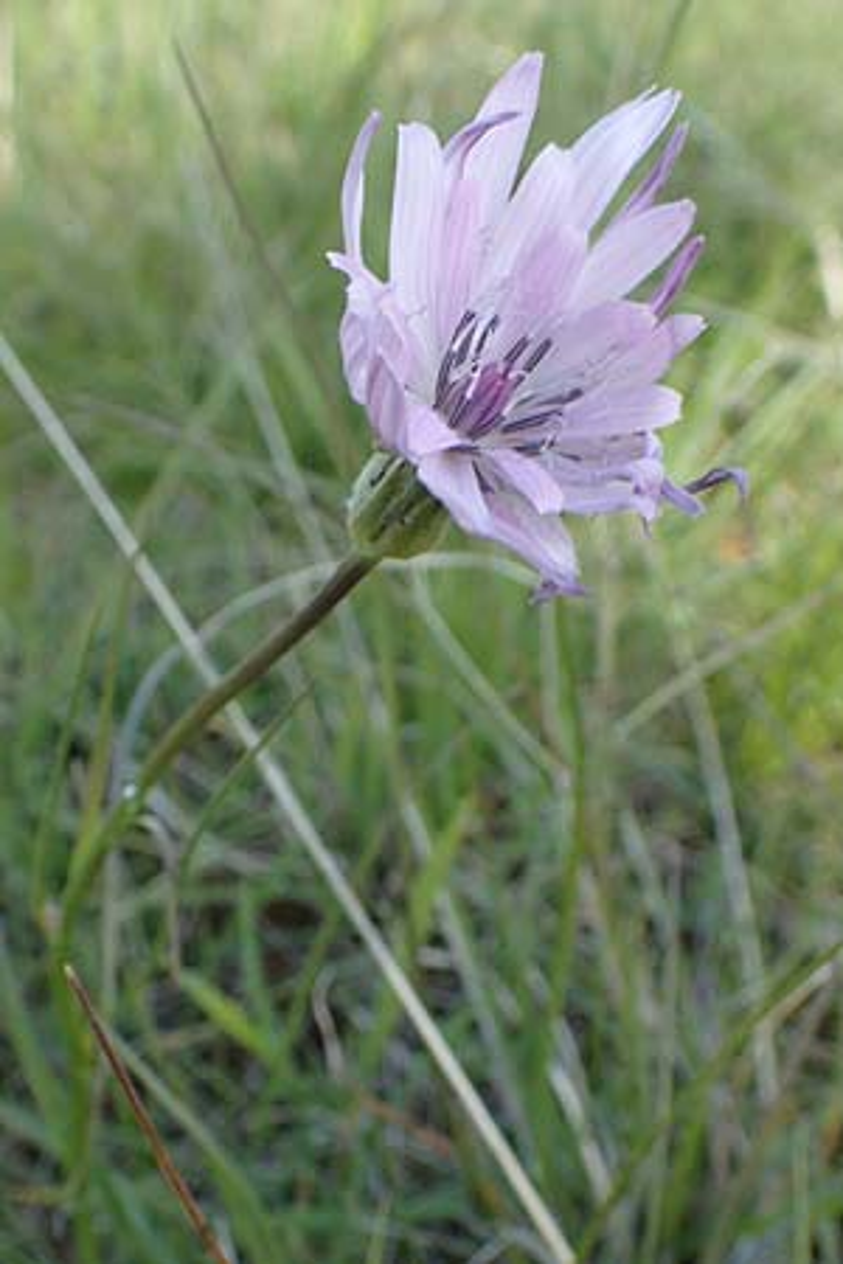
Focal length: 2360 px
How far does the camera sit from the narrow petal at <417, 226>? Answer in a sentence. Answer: I'd estimate 17.6 cm.
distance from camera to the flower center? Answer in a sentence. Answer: It's roughly 18.4 cm from the lens.
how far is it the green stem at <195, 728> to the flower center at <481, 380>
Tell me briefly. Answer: About 3.5 cm.
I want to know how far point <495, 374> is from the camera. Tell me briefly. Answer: Depth: 18.4 cm.
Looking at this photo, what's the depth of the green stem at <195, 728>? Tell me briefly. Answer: Depth: 18.0 cm.
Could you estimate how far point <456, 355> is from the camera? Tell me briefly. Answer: Roughly 18.6 cm from the viewpoint.
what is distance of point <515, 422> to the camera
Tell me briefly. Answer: 18.5 cm from the camera.
